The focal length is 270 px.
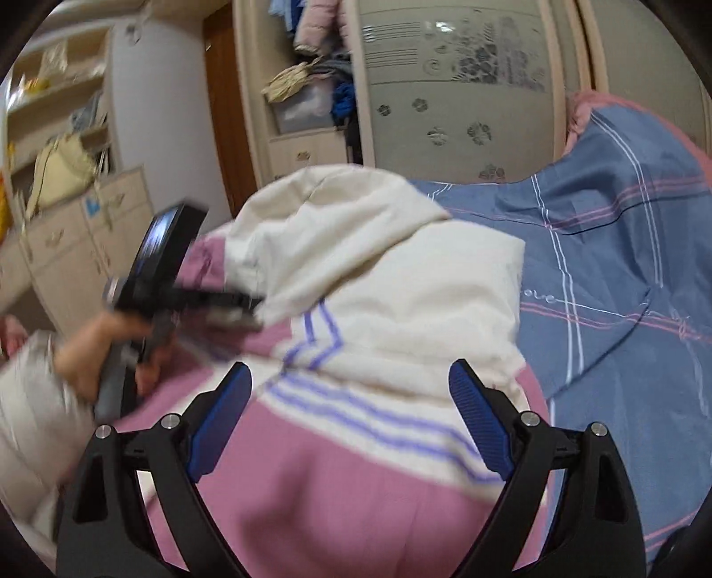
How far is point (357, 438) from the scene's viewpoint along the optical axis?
6.69 inches

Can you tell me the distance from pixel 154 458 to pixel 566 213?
73.4cm

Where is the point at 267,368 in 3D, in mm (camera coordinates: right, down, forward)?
(-78, 72, 234)

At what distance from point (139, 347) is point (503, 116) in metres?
1.169

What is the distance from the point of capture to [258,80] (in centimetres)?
103.3

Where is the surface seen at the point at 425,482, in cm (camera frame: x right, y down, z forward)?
(4.5, 12.0, 13.7)

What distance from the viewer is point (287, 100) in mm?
1086

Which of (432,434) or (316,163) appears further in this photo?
(316,163)

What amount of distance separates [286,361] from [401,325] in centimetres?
10.3

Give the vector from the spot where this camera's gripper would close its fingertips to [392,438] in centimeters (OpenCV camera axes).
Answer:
(2.6, 6.5, 3.8)

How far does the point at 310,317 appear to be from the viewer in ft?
0.821

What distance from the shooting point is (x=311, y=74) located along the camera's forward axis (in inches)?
38.15

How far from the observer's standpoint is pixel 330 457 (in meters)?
0.158

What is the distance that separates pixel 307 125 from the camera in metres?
1.145

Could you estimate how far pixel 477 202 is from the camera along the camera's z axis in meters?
0.638

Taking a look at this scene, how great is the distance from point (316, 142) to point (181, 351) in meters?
1.181

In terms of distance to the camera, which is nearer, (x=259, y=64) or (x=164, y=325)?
(x=164, y=325)

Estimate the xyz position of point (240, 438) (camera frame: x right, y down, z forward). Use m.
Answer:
(-0.083, 0.110, 0.169)

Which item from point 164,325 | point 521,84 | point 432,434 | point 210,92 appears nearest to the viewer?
point 432,434

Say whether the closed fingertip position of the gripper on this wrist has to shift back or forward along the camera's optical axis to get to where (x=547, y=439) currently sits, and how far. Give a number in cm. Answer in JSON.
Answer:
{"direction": "back", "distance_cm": 7.3}

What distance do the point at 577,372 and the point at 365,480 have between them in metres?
0.222

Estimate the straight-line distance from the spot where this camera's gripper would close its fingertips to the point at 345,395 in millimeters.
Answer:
88

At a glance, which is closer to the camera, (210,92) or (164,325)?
(164,325)

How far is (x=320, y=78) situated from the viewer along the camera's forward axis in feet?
3.158

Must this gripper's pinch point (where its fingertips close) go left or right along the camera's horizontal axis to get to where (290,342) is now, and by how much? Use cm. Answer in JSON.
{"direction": "left", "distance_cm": 5.5}

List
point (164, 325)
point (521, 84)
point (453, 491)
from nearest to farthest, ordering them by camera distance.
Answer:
point (453, 491), point (164, 325), point (521, 84)

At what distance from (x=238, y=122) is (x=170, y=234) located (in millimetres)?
2042
